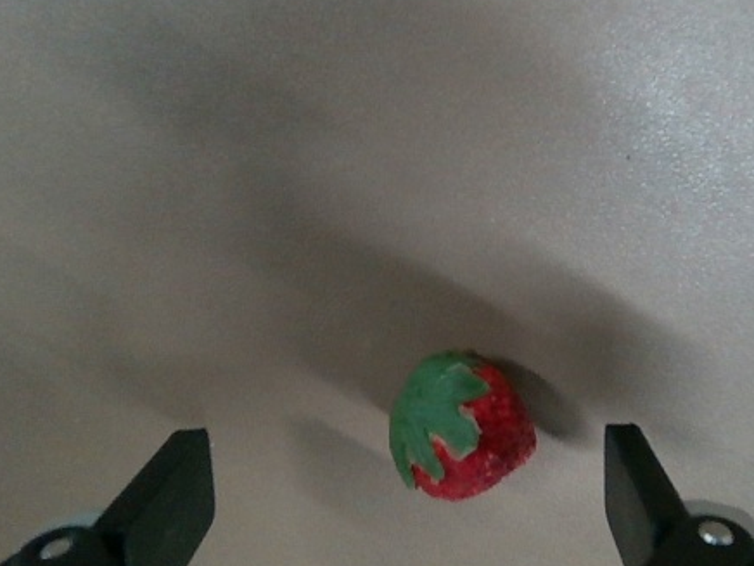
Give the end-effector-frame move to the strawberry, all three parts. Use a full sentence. The three-part move needed to put the fingertips on the strawberry is 0.012 m right, 0.013 m up and 0.019 m back.
